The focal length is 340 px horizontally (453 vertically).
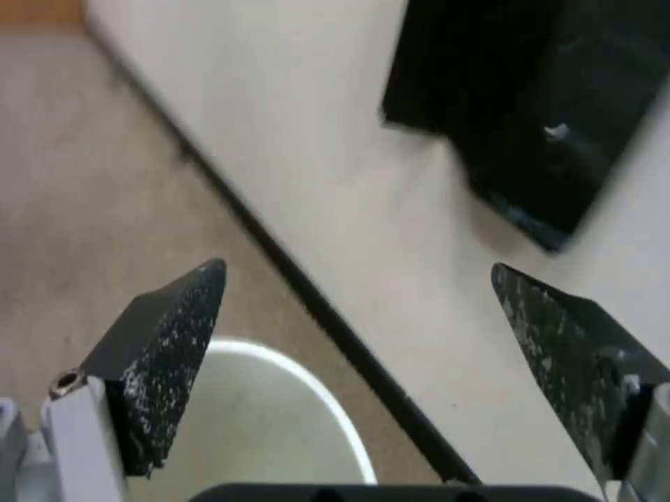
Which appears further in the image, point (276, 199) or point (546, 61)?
point (276, 199)

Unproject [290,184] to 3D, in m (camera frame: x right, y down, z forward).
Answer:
(-0.095, -0.104, 0.706)

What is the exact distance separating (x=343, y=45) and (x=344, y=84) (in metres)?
0.043

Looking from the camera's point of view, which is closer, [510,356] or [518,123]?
[518,123]

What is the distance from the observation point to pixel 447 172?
46.0 centimetres

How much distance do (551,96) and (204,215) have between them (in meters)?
0.691

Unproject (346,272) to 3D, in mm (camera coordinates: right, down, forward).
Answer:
(19, 32, 659)

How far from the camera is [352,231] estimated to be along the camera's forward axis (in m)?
0.619

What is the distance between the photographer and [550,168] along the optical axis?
0.326m

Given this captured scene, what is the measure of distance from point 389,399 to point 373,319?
0.377 ft

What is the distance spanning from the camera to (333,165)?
23.88 inches

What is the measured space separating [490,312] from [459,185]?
14.0cm

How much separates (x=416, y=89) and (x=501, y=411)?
36.7cm

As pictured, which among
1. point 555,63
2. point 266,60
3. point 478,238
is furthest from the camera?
point 266,60

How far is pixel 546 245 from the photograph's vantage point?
34.4 centimetres

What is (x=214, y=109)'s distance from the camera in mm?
839

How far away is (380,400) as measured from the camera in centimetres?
63.9

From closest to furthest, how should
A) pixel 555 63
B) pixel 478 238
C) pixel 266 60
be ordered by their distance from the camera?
pixel 555 63 < pixel 478 238 < pixel 266 60

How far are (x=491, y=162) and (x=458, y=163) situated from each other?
87 millimetres

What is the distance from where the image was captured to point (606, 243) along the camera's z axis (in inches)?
13.95

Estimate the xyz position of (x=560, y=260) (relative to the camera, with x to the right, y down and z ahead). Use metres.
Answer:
(0.259, 0.008, 0.389)

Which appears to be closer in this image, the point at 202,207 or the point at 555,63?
the point at 555,63

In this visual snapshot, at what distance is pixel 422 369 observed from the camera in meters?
0.584
